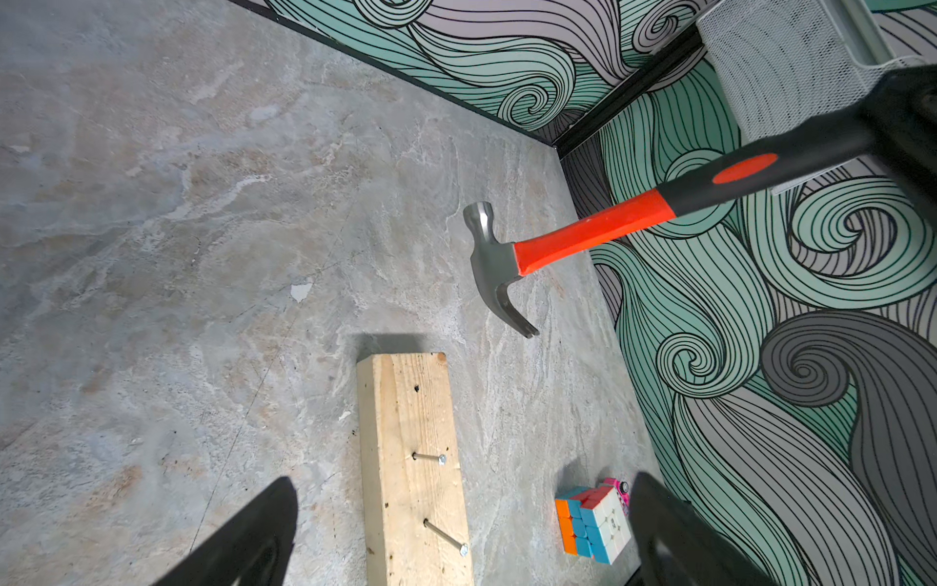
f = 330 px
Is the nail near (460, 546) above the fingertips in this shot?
No.
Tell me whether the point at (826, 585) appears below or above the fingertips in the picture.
Below.
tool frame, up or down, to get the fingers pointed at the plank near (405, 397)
Down.
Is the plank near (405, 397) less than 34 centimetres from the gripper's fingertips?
Yes.
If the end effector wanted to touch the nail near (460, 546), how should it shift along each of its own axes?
0.1 centimetres left; 19.0 centimetres down; 8.6 centimetres forward.
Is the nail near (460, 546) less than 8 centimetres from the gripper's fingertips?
No.
